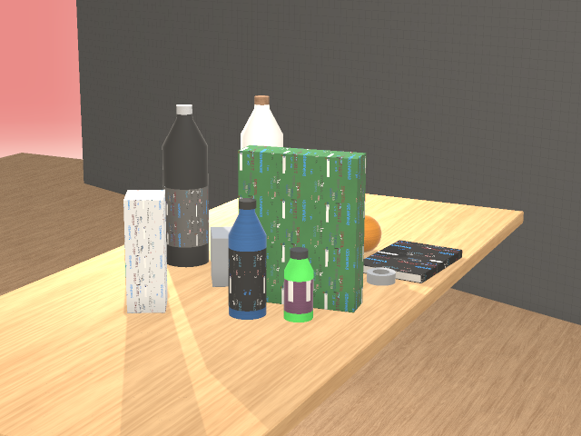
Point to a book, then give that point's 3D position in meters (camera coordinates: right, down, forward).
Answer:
[413, 260], at (0.240, 0.082, 2.024)

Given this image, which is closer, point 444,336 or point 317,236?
point 317,236

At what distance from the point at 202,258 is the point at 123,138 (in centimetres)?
461.9

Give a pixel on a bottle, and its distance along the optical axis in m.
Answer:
[247, 263], 1.709 m

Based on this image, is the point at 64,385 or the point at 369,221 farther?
the point at 369,221

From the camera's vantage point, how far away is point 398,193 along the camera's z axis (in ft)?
16.20

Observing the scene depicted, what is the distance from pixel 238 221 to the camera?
5.614 ft

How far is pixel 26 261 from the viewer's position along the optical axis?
517.4cm

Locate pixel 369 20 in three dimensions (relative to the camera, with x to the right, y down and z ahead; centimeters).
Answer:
(37.1, -93.3, 489.7)

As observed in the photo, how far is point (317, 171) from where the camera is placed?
173.3 cm

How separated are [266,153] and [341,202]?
0.15m

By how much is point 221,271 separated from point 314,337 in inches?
12.05

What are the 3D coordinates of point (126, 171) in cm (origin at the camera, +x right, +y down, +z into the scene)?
(-103.8, -29.6, 656.2)

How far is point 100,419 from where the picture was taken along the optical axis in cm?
135.7

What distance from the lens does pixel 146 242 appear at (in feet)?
5.68

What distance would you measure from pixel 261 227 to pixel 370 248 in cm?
44.4

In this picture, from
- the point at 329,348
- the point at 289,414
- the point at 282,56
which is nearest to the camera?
the point at 289,414

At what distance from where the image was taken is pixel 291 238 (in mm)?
1776

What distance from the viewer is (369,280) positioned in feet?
6.33
